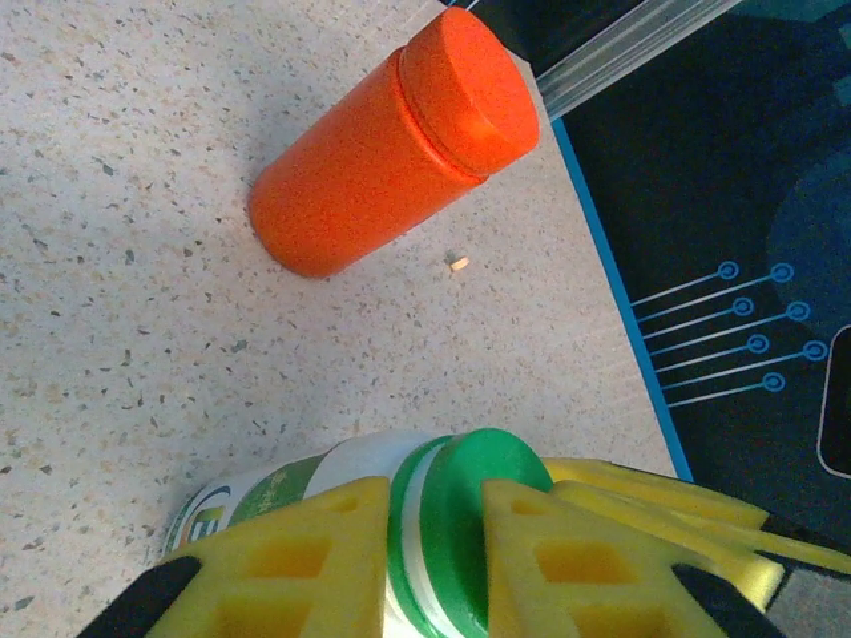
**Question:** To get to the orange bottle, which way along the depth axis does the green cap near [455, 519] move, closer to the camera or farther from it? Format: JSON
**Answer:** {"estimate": "farther"}

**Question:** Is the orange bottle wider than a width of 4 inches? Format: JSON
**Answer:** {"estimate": false}

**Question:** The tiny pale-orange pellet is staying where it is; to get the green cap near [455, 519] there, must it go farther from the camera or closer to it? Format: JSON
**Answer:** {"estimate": "farther"}

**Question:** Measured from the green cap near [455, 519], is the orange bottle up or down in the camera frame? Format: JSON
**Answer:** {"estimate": "up"}

